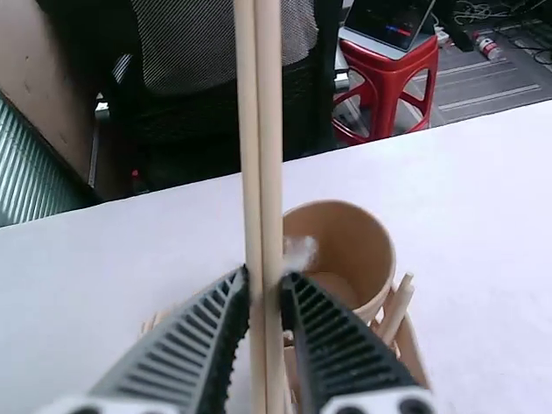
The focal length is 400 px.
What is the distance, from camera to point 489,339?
355 mm

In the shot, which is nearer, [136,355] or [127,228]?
[136,355]

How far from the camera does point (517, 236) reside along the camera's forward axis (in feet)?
1.340

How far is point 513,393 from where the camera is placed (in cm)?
33.3

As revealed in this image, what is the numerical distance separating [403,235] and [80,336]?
333 mm

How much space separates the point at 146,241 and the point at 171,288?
66mm

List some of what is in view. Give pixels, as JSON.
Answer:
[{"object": "paper cup", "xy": [347, 251]}]

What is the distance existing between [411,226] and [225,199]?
0.679ft

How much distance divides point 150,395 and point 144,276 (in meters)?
0.350

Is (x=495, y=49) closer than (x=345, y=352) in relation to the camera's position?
No

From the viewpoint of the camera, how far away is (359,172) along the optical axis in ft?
1.503

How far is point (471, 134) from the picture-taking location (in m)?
0.482

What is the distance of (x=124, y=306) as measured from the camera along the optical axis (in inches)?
15.52

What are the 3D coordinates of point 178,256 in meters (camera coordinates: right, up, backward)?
(-0.104, -0.052, -0.425)

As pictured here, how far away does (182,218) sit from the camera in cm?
45.0

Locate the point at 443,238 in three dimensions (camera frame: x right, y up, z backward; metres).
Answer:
(0.170, -0.032, -0.408)

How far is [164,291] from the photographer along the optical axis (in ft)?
1.320

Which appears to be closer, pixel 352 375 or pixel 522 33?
pixel 352 375
